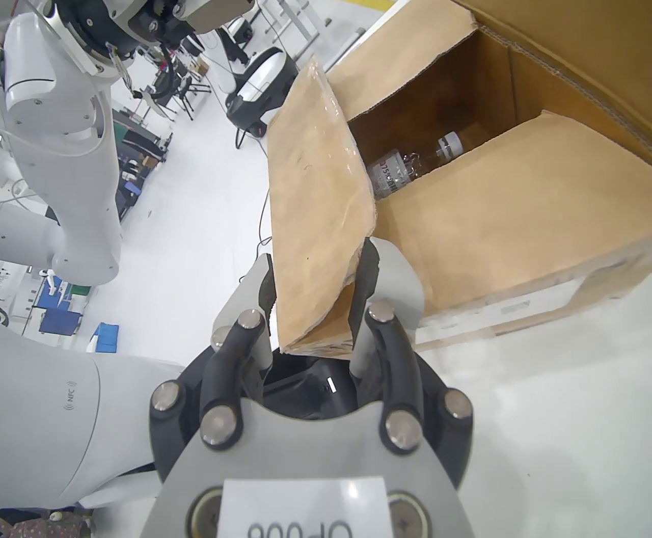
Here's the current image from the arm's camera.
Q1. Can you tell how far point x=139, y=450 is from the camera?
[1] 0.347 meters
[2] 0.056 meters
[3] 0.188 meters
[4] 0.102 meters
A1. [1]

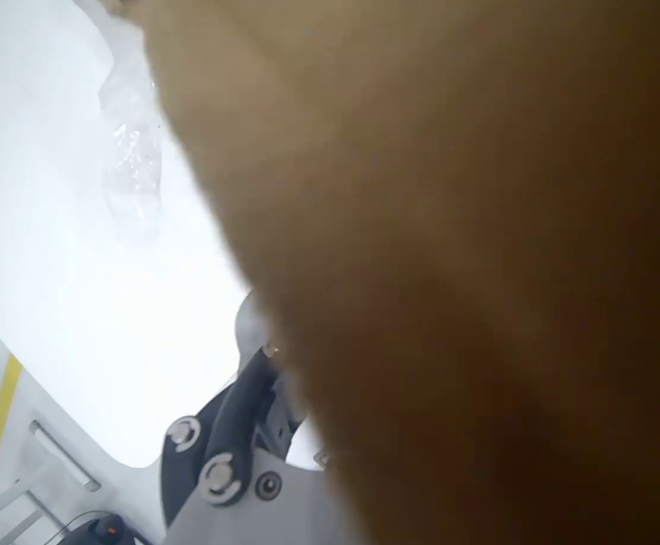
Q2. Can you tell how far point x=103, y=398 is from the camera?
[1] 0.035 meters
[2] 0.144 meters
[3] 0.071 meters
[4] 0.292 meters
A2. [4]

